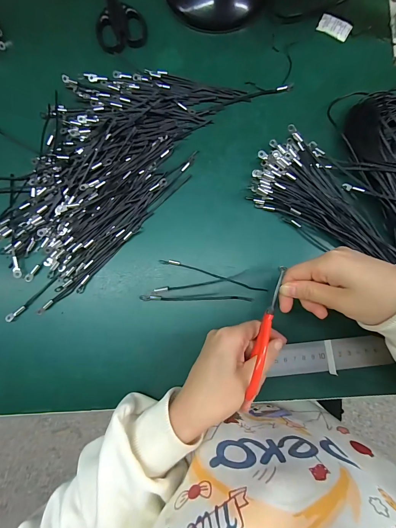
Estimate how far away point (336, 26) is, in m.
0.347
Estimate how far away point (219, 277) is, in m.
0.309
